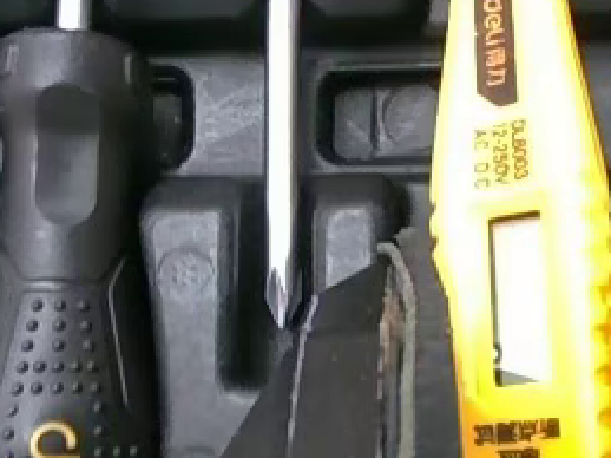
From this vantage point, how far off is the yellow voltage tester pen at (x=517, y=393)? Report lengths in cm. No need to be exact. About 8 cm.
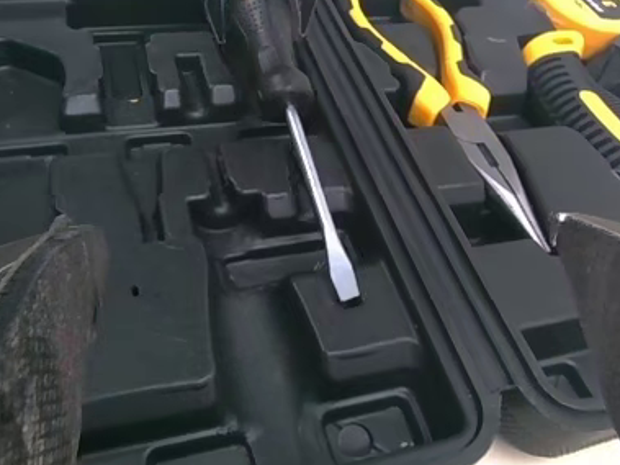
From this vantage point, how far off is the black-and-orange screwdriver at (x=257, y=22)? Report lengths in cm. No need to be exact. About 25 cm.
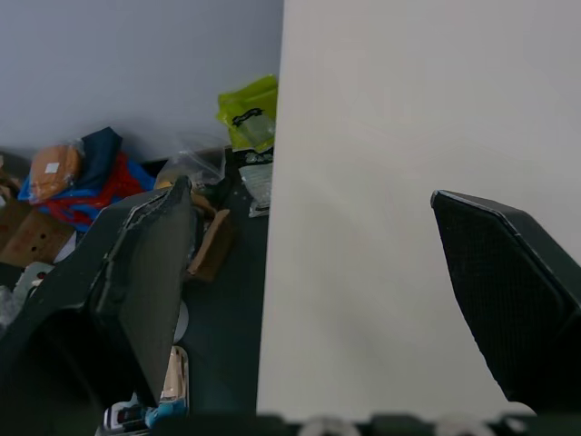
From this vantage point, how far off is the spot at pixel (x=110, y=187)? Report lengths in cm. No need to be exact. About 96 cm.
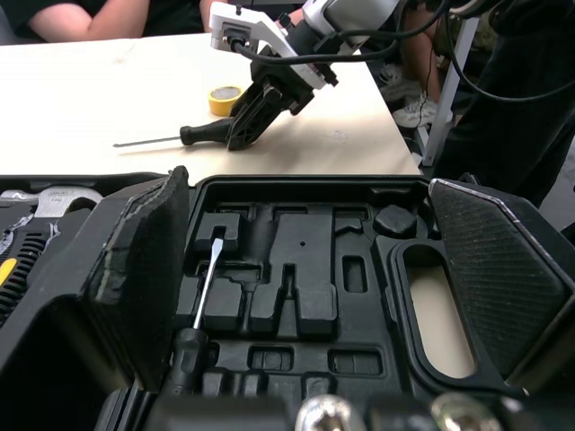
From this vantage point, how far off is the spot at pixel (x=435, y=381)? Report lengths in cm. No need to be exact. About 17 cm.
